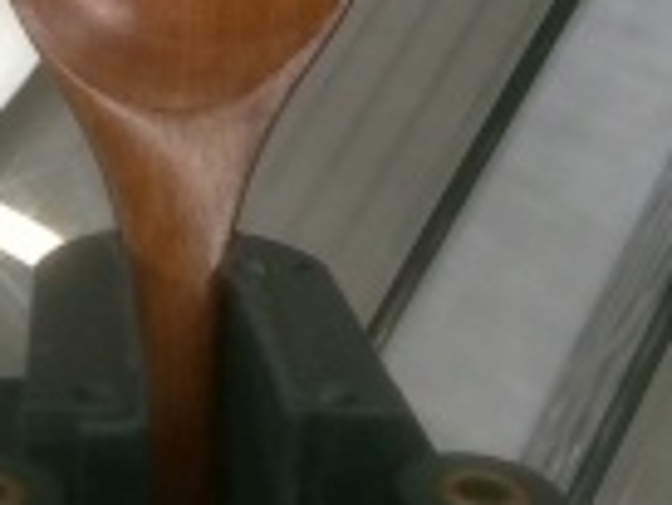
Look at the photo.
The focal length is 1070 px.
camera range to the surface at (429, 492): 7 cm
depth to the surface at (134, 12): 8 cm
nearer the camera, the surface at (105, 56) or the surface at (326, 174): The surface at (105, 56)
